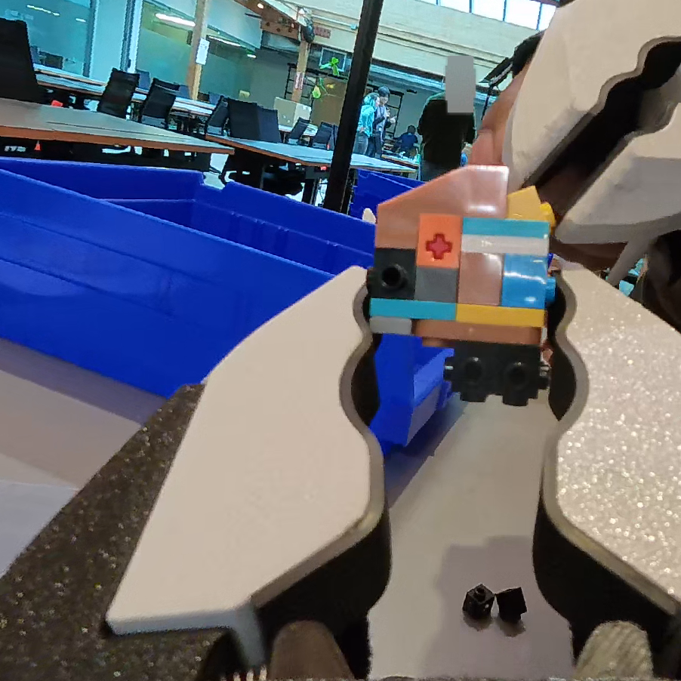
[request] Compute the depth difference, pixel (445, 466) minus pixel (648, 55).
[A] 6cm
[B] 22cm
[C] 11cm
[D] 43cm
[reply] [B] 22cm
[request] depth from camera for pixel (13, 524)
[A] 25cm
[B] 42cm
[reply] [A] 25cm
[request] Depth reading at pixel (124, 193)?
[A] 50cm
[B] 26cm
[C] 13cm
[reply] [A] 50cm
